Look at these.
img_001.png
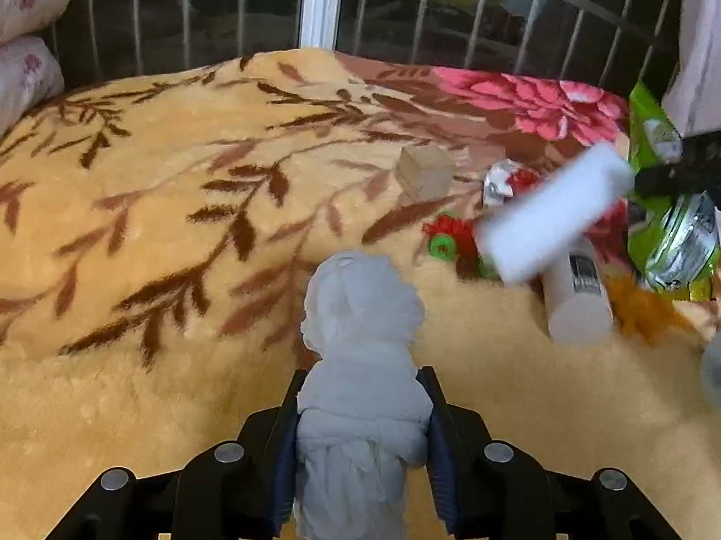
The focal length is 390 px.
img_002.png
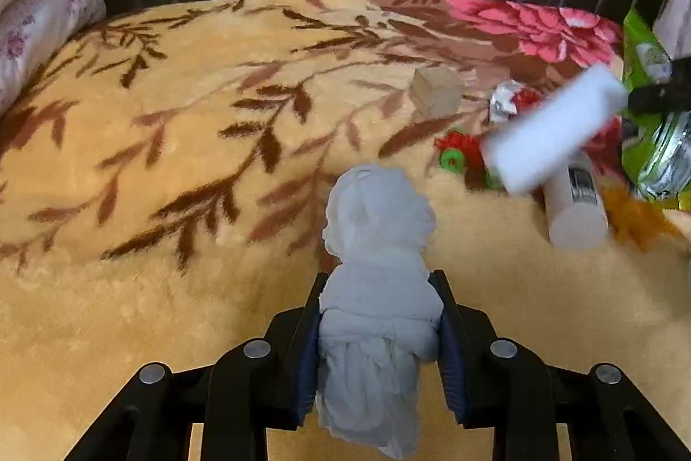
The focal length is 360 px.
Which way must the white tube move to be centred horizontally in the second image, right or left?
left
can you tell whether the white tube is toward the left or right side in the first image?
right
